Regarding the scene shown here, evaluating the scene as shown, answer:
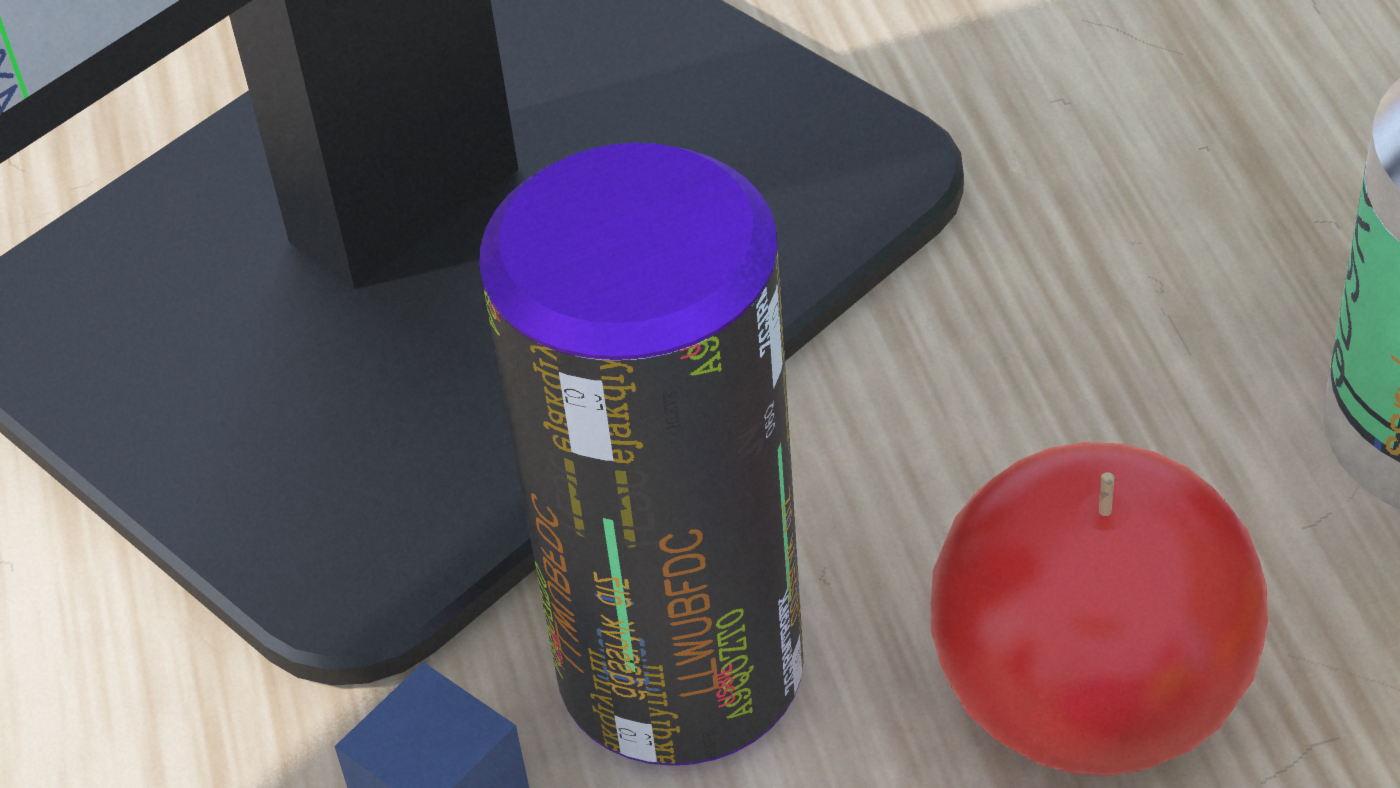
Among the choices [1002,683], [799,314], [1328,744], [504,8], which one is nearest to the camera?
[1002,683]

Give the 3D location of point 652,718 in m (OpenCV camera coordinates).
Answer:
(-0.010, 0.066, 0.515)

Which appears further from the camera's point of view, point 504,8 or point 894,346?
point 504,8

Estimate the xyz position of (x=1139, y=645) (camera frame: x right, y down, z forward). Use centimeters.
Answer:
(8.3, 4.8, 48.1)

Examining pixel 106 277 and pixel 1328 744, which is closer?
pixel 1328 744

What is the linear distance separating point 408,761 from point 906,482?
13.8 centimetres

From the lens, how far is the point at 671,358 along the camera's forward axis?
1.428 ft

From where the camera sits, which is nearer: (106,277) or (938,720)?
(938,720)

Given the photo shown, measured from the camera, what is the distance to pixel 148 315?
61.6 centimetres

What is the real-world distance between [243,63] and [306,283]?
0.061 m

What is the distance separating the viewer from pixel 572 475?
1.516 ft

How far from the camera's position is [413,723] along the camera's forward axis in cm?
51.2

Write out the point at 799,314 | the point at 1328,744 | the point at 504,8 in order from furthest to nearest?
1. the point at 504,8
2. the point at 799,314
3. the point at 1328,744

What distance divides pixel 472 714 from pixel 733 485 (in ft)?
0.275

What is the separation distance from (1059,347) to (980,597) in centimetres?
12.5

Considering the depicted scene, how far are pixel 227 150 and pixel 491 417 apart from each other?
12.1 cm

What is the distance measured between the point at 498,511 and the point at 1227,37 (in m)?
0.244

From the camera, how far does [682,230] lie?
0.447 m

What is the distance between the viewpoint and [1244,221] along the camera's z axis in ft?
2.056

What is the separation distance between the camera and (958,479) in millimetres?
578

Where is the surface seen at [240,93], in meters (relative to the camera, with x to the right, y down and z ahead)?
(-0.124, -0.081, 0.684)

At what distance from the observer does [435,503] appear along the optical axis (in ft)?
1.873

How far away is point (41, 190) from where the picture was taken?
2.177 feet
